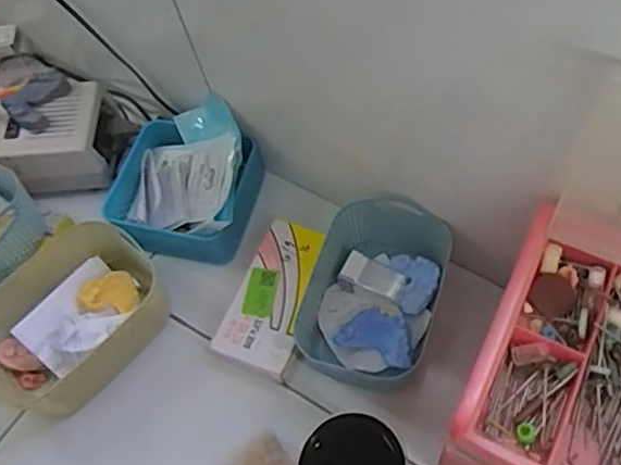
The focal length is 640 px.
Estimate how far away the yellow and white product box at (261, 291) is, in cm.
65.1
